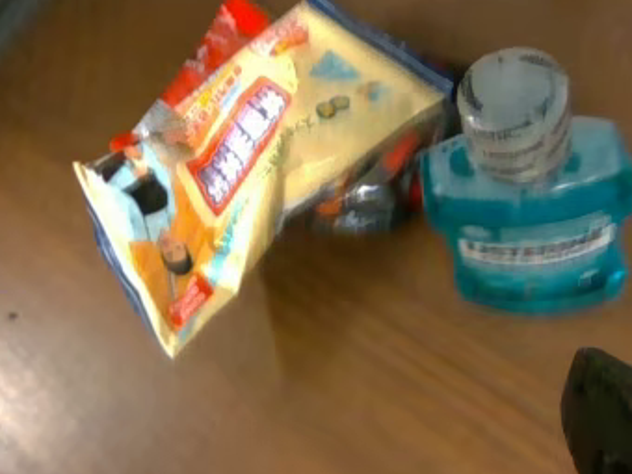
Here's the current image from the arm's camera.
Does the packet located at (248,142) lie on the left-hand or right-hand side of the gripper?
Left.
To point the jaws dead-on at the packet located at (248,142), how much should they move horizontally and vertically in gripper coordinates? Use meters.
Left: 0.014 meters / down: 0.068 meters.
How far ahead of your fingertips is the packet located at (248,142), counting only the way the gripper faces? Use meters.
0.256 meters.
